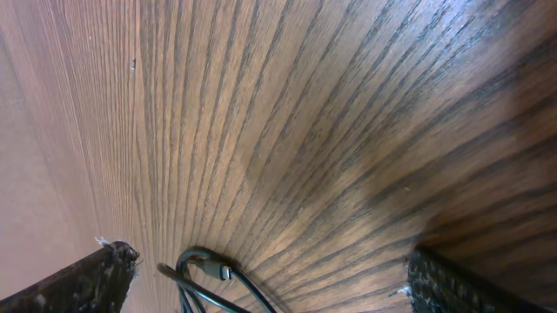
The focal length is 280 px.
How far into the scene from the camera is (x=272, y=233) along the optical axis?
0.470 ft

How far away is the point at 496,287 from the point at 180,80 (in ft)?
0.453

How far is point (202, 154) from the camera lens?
15.2 centimetres

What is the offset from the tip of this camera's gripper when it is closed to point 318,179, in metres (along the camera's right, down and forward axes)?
(0.016, -0.025, 0.015)

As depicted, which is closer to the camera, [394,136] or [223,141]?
[394,136]

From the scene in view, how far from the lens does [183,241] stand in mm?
223

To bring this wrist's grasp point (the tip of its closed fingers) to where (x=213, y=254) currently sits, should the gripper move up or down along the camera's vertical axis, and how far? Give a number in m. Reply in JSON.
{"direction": "down", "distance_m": 0.034}

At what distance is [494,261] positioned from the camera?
81 millimetres

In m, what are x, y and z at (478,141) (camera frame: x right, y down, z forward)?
(0.051, -0.004, 0.071)

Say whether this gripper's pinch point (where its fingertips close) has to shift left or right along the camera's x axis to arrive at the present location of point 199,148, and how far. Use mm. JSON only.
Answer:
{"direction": "left", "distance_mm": 41}

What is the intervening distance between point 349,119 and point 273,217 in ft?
0.221

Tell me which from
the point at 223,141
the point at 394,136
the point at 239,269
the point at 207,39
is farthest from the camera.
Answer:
the point at 239,269

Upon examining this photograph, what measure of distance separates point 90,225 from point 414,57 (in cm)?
50.3

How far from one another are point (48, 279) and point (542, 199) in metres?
0.120

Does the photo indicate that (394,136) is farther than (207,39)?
No

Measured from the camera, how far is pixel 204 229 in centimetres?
19.0

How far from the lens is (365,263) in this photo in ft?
0.370

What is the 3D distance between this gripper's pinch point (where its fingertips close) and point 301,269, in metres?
0.053

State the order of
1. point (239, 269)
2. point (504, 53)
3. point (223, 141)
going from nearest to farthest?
point (504, 53)
point (223, 141)
point (239, 269)

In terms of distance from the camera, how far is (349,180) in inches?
3.96

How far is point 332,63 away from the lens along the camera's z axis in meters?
0.086

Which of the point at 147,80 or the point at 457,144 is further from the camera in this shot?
the point at 147,80

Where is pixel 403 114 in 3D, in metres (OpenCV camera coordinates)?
(0.036, -0.012, 0.080)

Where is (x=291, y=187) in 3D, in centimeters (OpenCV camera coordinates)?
(0.6, 1.4, 12.0)

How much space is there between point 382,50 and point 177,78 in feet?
0.326

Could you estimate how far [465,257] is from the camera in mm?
86

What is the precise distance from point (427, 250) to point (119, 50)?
7.01 inches
